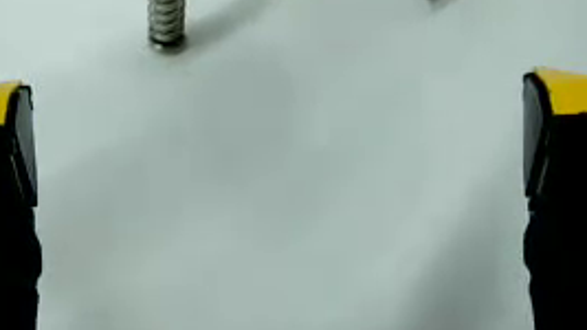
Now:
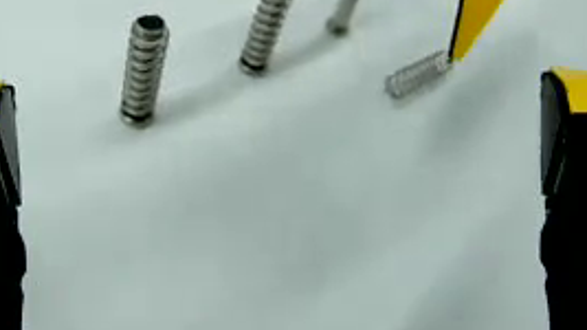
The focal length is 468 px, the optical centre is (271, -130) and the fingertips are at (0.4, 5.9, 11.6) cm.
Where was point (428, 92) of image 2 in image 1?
out of view
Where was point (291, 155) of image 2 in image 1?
[327, 66]
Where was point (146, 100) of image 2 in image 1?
[173, 23]
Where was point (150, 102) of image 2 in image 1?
[178, 25]
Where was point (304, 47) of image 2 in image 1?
out of view
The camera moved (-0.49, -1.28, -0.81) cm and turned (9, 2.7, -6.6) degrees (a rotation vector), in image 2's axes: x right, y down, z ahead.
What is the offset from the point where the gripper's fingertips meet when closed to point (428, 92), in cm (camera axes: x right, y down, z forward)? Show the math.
Match in image 1: out of view, so can't triangulate
Estimated depth: about 24.9 cm
Right of the camera: about 9.5 cm
Down from the camera: about 13.5 cm
From the fingertips = (right, down, depth) - fingertips = (9.5, 13.5, 24.9) - (0.4, 5.9, 11.6) = (9.1, 7.6, 13.3) cm
Would the fingertips close on that exact spot? no
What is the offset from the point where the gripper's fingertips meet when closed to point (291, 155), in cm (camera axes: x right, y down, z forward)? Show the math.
Match in image 1: (327, 66)
Lens distortion: noticeable, but triangulation still works here
Corrected for the turn = (327, 66) rotated by (-9, -2.7, 6.6) degrees = (279, 163)
Disparity in x = 279 - 291 = -12 px
Pixels from centre = 279 - 271 = 8 px
Depth = (focal length * move right - pixels from centre * move ahead) / disparity = (468 * (-0.49) - 8 * (-0.81)) / (-12) = (-229.32 - (-6.48)) / (-12) = -222.84 / (-12) = 18.6 cm
Right of the camera: about 0.9 cm
Down from the camera: about 13.1 cm
From the fingertips = (right, down, depth) - fingertips = (0.9, 13.1, 18.6) - (0.4, 5.9, 11.6) = (0.5, 7.2, 7.0) cm
Would the fingertips close on that exact spot? no
